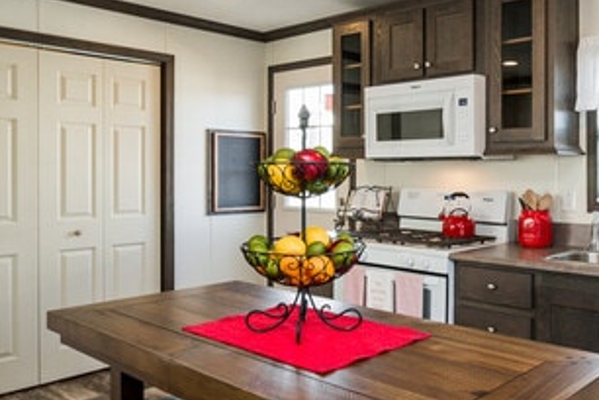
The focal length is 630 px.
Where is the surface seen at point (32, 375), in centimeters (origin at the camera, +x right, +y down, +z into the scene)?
(-154, 103, 415)

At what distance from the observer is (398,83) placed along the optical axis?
11.9ft

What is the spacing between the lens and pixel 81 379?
14.1 ft

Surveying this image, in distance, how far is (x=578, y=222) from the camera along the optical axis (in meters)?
3.09

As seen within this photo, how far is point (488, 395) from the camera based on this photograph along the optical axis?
116 centimetres

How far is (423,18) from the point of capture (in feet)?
11.3

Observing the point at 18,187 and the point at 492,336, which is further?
the point at 18,187

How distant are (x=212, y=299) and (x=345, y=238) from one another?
668 millimetres

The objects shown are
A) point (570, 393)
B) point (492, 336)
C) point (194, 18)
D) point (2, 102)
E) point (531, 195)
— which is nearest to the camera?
point (570, 393)

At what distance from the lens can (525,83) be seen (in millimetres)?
3024

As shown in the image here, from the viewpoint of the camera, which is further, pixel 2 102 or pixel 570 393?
pixel 2 102

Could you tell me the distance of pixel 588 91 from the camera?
293 centimetres

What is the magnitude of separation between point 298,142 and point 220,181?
65 cm

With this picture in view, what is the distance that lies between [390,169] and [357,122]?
0.43 metres

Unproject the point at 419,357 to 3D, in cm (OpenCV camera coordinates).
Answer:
(28, 36, 142)

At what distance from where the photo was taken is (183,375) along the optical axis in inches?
55.8

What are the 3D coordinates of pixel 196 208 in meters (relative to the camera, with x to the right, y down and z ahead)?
(-0.71, 0.05, 4.75)

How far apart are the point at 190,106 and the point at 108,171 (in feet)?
2.40

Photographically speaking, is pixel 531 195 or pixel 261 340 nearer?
pixel 261 340

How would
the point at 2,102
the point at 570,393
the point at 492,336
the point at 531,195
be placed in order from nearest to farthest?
the point at 570,393 → the point at 492,336 → the point at 531,195 → the point at 2,102

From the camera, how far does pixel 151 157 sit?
14.9ft

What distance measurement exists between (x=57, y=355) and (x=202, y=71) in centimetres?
209

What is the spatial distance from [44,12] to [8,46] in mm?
283
